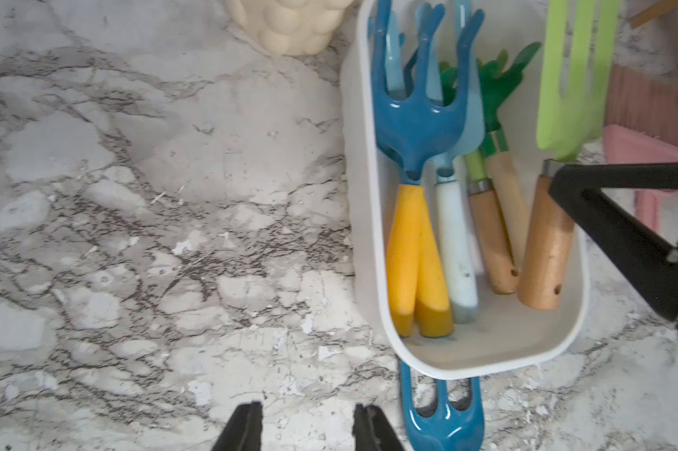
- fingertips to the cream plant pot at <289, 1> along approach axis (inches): 6.9
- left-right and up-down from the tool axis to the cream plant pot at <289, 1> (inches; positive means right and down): [-0.4, -4.1]
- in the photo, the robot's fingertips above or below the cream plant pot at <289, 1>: below
